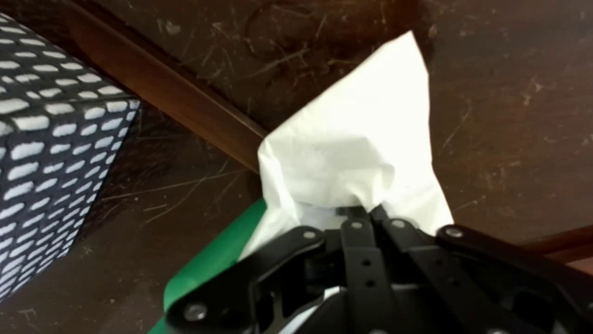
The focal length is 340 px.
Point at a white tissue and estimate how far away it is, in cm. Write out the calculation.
Position in the image: (344, 156)
Edge pixels: (258, 151), (429, 132)
Size in the image = sqrt((429 - 258)^2 + (151 - 132)^2) = 172 px
True size ≈ 7.3 cm
Depth = focal length * true size / size in the image = 340 * 7.3 / 172 = 14.4 cm
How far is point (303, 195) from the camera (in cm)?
14.6
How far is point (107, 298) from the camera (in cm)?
21.3
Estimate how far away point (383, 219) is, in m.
0.136
